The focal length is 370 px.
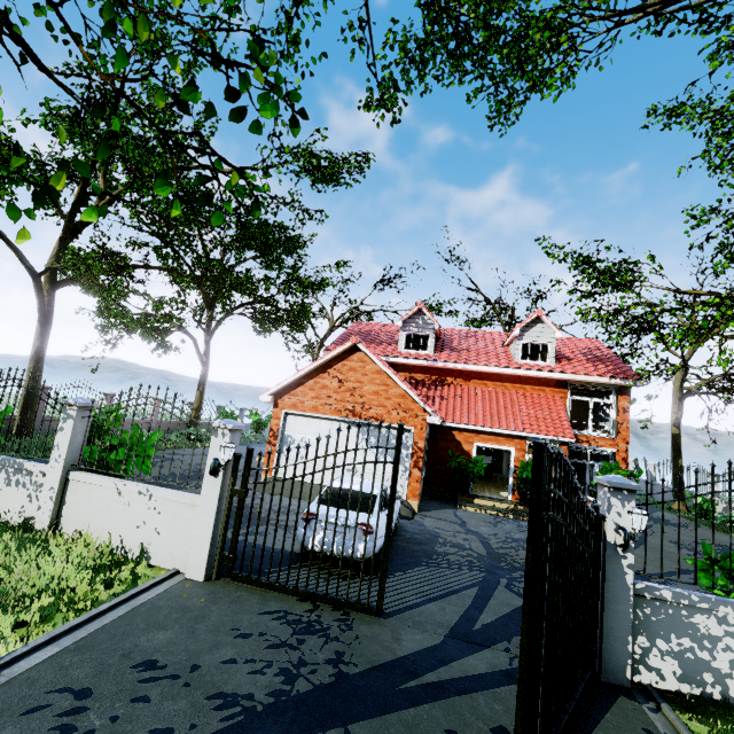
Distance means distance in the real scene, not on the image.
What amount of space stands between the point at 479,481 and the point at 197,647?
747 inches

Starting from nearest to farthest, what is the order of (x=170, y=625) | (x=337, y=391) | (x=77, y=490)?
(x=170, y=625), (x=77, y=490), (x=337, y=391)

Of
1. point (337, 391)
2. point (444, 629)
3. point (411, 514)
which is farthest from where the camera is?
point (337, 391)

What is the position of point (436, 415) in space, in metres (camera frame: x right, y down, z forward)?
(2.45, 1.72, 12.94)

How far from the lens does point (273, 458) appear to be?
14.2 meters

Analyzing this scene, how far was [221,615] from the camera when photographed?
5.12m

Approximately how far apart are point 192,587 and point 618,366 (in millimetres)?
20260

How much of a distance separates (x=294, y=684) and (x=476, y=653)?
2.56m

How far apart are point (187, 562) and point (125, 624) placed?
1567 millimetres

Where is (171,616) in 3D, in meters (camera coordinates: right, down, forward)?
(-2.63, 3.36, 4.95)

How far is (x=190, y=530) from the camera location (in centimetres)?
632

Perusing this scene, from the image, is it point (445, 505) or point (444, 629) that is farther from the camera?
point (445, 505)

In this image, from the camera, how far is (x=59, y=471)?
689 cm

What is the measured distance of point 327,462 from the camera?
13.8 m

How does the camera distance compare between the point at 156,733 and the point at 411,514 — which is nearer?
the point at 156,733

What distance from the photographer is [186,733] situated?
3254mm

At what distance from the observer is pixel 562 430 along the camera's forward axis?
15.8m

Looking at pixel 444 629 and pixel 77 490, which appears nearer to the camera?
pixel 444 629

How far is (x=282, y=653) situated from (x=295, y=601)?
1.27 m

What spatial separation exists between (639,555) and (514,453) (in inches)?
222

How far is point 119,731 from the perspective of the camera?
126 inches

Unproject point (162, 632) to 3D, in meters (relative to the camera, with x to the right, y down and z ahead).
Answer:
(-2.56, 3.32, 4.59)

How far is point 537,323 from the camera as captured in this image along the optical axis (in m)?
18.8
